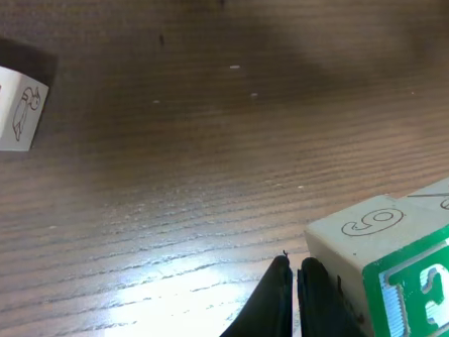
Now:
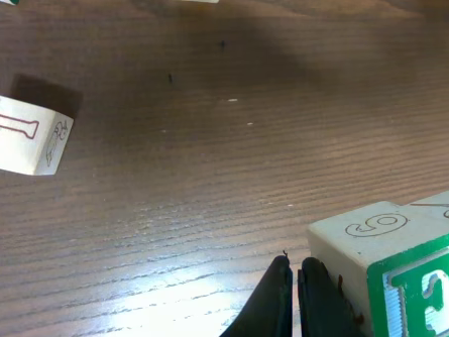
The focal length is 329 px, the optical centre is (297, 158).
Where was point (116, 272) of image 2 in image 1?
[104, 263]
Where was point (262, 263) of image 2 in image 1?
[269, 252]
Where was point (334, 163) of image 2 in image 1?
[349, 140]
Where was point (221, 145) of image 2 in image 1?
[222, 119]
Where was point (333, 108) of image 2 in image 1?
[348, 77]
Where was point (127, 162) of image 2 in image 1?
[114, 138]
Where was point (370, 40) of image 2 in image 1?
[389, 1]
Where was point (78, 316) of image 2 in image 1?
[61, 312]
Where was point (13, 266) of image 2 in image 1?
out of view
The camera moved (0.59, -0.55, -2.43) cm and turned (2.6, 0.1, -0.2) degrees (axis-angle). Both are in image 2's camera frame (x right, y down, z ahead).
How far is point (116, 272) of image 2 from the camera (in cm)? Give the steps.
In image 1: (104, 263)
Lens distortion: small
Corrected for the turn = (104, 263) rotated by (-2.6, -0.1, 0.2) degrees = (100, 279)
Disparity in x = 100 - 116 = -16 px
Pixels from centre = 100 - 297 = -197 px
Depth = (focal length * move right - pixels from centre * move ahead) / disparity = (329 * 0.59 - (-197) * (-2.43)) / (-16) = (194.11 - 478.71) / (-16) = -284.6 / (-16) = 17.8 cm
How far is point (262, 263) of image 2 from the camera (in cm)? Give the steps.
In image 1: (269, 252)
Lens distortion: small
Corrected for the turn = (269, 252) rotated by (-2.6, -0.1, 0.2) degrees = (268, 268)
Disparity in x = 268 - 262 = 6 px, too small to triangulate
Depth by eye ~ 20.5 cm
